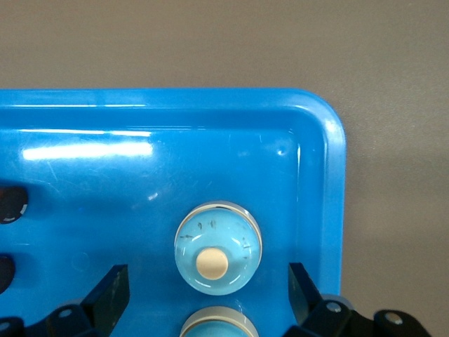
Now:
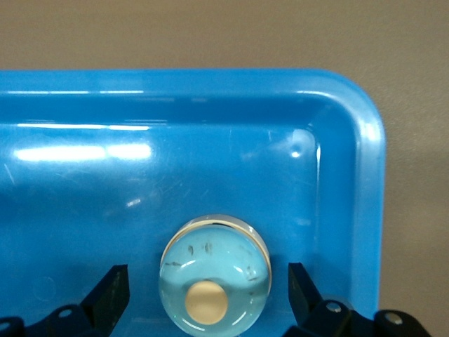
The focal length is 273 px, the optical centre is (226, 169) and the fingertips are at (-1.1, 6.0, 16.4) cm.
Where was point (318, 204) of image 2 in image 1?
[299, 192]
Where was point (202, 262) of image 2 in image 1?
[208, 234]
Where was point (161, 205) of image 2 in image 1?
[175, 193]
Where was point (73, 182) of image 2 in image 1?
[103, 176]
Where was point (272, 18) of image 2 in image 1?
[262, 44]
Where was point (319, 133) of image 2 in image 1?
[298, 136]
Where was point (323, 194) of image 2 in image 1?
[302, 184]
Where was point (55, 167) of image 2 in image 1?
[88, 164]
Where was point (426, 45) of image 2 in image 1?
[382, 67]
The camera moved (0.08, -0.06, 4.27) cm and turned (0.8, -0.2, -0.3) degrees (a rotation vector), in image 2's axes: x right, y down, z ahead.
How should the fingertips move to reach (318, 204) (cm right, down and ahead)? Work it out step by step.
Same point in image 1: (299, 192)
Lens distortion: small
Without the rotation = (299, 192) rotated by (-0.8, 0.2, 0.3) degrees = (300, 196)
Shift in x = 300 - 318 = -18 px
Pixels from centre = 300 - 226 = 74 px
Depth = (focal length * move right - pixels from centre * move ahead) / shift = (273 * 0.08 - 74 * 4.27) / (-18) = (21.84 - 315.98) / (-18) = -294.14 / (-18) = 16.3 cm
Right of the camera = (x - centre x) * depth / focal length = (318 - 226) * 16.3 / 273 = 5.5 cm
Down from the camera = (y - centre y) * depth / focal length = (204 - 169) * 16.3 / 273 = 2.1 cm
From the fingertips = (right, down, depth) - fingertips = (5.5, 2.1, 16.3) - (-1.1, 6.0, 16.4) = (6.6, -3.9, -0.1) cm
Would the fingertips close on that exact spot? no
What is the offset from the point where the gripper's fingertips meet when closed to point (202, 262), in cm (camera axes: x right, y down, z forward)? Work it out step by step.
Same point in image 1: (208, 234)
Lens distortion: small
Without the rotation = (208, 234) rotated by (-0.8, 0.2, 0.3) degrees = (209, 238)
Shift in y = 238 - 262 = -24 px
Pixels from centre = 238 - 169 = 69 px
Depth = (focal length * move down - pixels from centre * move ahead) / shift = (273 * (-0.06) - 69 * 4.27) / (-24) = (-16.38 - 294.63) / (-24) = -311.01 / (-24) = 13.0 cm
Right of the camera = (x - centre x) * depth / focal length = (202 - 226) * 13.0 / 273 = -1.1 cm
Down from the camera = (y - centre y) * depth / focal length = (262 - 169) * 13.0 / 273 = 4.4 cm
From the fingertips = (right, down, depth) - fingertips = (-1.1, 4.4, 13.0) - (-1.1, 6.0, 16.4) = (0.0, -1.6, -3.4) cm
Would the fingertips close on that exact spot? no
